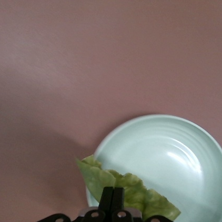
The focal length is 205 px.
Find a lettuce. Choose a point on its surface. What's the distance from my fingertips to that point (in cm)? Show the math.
Where the fingertips would meet: pixel (113, 205), depth ≈ 16.4 cm
Lettuce: pixel (135, 190), depth ≈ 16.5 cm
Ahead = object depth − fingertip depth = 16.5 − 16.4 = 0.1 cm
Right of the fingertips ≈ 1.8 cm
Down from the fingertips ≈ -1.2 cm
Straight-line distance = √(ahead² + right² + down²) = √(0.1² + 1.8² + (-1.2)²) = 2.2 cm
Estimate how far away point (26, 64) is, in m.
0.298
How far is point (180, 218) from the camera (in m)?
0.299
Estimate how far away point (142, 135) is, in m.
0.291
